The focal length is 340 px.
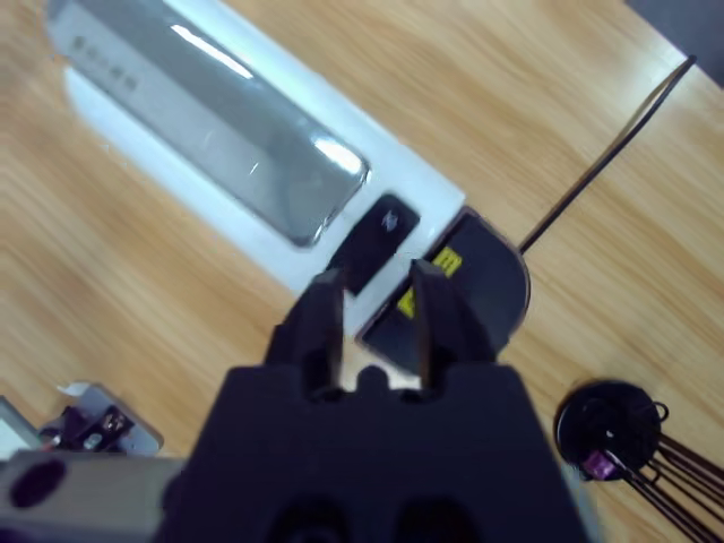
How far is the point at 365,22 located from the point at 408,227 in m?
0.330

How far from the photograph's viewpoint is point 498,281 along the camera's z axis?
0.638 ft

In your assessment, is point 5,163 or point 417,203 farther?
point 5,163

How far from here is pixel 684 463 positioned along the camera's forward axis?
0.355 metres

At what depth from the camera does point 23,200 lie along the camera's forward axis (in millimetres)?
383

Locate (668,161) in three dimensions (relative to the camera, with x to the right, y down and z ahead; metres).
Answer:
(0.308, -0.132, 0.342)

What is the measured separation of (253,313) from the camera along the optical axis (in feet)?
1.235

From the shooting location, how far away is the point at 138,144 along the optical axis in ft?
0.548

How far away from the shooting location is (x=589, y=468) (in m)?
0.327

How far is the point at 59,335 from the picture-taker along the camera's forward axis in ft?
1.278

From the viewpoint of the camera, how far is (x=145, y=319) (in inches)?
15.07

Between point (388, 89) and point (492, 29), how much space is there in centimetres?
12.3

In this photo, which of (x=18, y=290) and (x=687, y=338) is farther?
(x=18, y=290)

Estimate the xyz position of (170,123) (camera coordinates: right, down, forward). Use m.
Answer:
(-0.092, -0.075, 0.153)

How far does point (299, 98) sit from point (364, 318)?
4.04 inches

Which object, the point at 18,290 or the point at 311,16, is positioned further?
the point at 18,290

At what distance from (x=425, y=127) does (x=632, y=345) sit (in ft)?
1.051

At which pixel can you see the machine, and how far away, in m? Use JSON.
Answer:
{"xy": [216, 148], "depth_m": 0.152}
